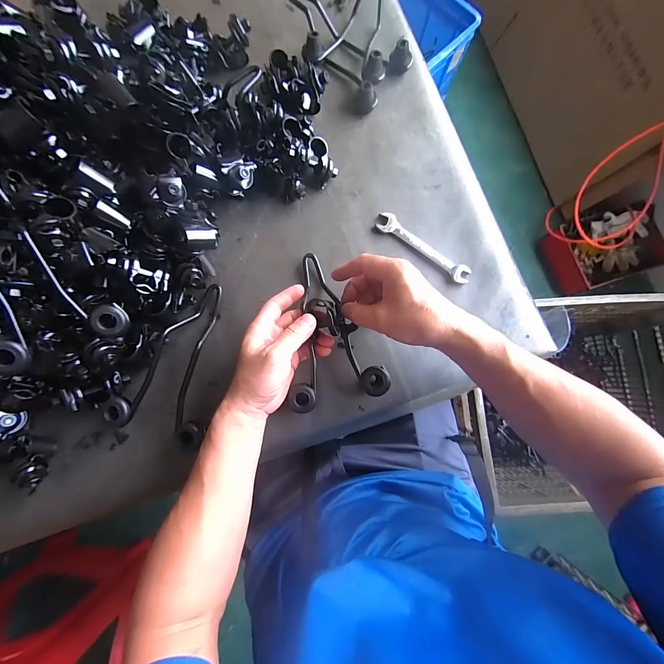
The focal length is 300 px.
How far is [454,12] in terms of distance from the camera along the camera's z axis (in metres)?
1.073

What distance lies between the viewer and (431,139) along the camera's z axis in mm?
445

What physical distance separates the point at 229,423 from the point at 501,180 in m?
1.498

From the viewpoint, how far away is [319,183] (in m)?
0.422

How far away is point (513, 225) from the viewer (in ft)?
4.263

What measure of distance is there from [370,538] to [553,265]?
1.290 metres

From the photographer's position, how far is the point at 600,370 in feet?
3.510

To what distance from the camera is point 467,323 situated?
11.01 inches

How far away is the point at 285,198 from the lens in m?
0.410

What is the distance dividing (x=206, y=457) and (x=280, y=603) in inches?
7.72

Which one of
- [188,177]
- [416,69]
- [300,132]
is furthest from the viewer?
[416,69]

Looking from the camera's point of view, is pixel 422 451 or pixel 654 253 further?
pixel 654 253

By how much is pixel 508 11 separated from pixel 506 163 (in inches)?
25.85

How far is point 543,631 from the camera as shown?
212mm

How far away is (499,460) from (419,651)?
3.021 ft

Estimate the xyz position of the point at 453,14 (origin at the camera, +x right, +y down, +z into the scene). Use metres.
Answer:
(0.436, -1.141, 1.081)

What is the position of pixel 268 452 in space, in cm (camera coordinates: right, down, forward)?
(-7.8, 14.9, 36.9)

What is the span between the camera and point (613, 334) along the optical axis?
1.035m

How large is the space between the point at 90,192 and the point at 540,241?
4.758ft

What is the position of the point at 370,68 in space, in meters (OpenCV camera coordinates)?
(0.054, -0.372, 0.424)

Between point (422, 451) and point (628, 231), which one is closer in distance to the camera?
point (422, 451)

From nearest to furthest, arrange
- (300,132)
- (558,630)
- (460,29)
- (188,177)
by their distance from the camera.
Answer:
(558,630) → (188,177) → (300,132) → (460,29)

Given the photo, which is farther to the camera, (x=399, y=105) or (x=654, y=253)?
(x=654, y=253)
